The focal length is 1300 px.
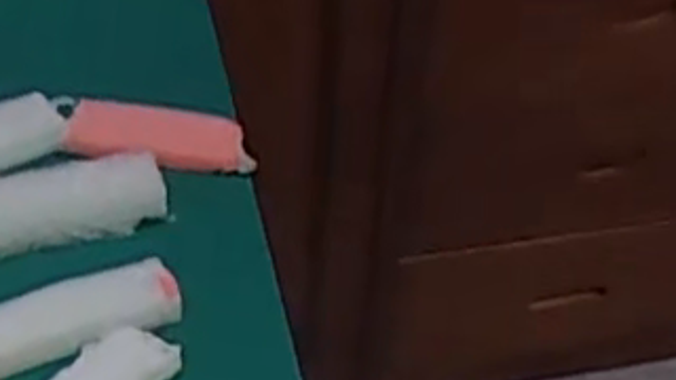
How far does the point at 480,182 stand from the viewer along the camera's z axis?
117.3 cm

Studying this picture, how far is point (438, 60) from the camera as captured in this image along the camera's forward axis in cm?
113.2

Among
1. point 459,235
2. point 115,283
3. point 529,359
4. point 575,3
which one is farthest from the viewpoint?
point 529,359

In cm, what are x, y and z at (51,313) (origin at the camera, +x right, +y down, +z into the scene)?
(-10.8, 4.7, 48.6)

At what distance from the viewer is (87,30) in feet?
2.361

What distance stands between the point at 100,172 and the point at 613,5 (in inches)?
25.58

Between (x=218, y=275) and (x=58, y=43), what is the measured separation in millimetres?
229

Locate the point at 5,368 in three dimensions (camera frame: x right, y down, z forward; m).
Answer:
(-0.124, 0.066, 0.477)

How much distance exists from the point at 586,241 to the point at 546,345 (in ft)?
0.536

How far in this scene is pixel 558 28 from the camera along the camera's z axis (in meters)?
1.112

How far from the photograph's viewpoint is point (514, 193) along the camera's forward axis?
3.890ft

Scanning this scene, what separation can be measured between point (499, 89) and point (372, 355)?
307 millimetres

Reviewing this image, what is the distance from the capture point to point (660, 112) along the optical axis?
111.4cm

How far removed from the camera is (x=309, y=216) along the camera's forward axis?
1.158 metres

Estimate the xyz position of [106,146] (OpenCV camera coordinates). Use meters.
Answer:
(-0.103, -0.019, 0.578)

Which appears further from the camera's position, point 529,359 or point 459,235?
point 529,359

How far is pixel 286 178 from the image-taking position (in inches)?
44.15

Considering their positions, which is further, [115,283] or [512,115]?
[512,115]

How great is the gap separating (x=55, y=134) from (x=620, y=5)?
0.632 meters

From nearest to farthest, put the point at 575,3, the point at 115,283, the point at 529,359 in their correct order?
the point at 115,283 → the point at 575,3 → the point at 529,359

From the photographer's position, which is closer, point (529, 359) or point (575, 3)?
point (575, 3)

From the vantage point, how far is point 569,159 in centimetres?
118.9

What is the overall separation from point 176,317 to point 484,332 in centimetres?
85.8
